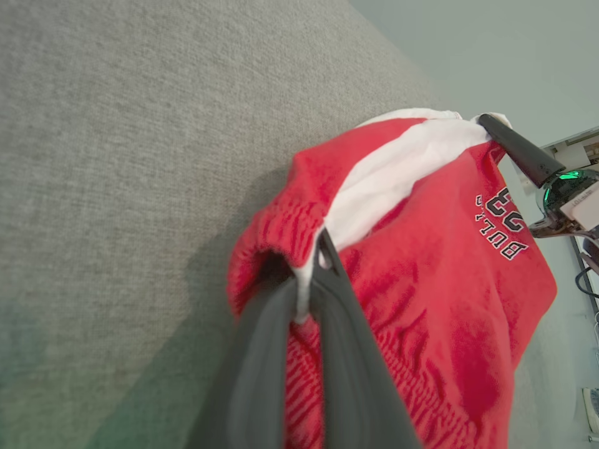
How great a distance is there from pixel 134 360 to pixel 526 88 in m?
1.05

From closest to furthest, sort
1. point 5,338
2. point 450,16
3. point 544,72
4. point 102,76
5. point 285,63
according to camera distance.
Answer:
point 5,338
point 102,76
point 285,63
point 450,16
point 544,72

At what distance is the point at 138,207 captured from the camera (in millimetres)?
87

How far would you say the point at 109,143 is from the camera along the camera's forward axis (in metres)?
0.09

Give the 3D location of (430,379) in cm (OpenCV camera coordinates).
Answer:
(6.0, 7.1, 14.2)

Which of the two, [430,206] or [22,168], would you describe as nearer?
[22,168]

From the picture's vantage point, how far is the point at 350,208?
147 millimetres

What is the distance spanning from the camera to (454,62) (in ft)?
2.32

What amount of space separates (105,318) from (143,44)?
91mm

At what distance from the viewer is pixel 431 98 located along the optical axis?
312 millimetres

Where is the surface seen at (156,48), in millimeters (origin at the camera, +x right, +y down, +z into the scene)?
(-51, -63, 104)

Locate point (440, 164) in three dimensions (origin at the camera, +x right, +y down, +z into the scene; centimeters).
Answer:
(10.2, -4.3, 21.9)

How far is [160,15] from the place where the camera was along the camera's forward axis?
0.356 feet

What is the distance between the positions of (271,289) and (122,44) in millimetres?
94

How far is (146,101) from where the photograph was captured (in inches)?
3.79

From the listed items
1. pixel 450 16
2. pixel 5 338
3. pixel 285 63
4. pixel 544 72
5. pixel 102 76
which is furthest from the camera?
pixel 544 72

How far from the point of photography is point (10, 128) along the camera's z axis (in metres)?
0.07

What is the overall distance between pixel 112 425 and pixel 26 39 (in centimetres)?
10.5

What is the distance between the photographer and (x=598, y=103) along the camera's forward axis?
2.812ft

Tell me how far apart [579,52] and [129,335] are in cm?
101.9

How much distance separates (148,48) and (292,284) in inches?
3.74

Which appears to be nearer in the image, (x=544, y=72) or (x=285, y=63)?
(x=285, y=63)

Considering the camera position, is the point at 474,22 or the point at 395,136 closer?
the point at 395,136
